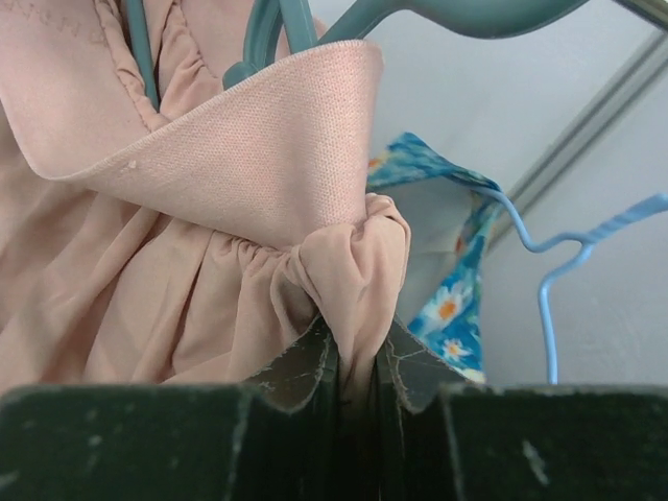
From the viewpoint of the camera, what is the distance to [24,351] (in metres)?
0.178

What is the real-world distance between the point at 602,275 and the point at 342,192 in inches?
18.43

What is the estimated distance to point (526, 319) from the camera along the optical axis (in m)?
0.569

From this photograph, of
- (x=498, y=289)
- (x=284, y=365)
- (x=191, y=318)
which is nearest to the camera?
(x=284, y=365)

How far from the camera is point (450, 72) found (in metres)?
0.463

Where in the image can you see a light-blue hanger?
(593,236)

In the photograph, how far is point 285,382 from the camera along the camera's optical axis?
7.9 centimetres

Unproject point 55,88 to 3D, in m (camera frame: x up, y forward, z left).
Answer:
(0.059, 0.169, 0.100)

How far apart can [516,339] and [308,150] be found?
1.791 ft

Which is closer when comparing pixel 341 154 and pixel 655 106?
pixel 341 154

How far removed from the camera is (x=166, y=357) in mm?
161

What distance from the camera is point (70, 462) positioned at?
32mm

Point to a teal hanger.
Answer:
(268, 31)

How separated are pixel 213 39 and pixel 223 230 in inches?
4.06

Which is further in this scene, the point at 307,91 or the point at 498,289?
the point at 498,289

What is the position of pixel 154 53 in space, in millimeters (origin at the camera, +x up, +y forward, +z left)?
(84, 197, 76)

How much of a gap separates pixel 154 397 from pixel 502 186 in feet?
1.996

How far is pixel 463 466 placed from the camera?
30 millimetres

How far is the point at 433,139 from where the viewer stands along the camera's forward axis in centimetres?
52.5
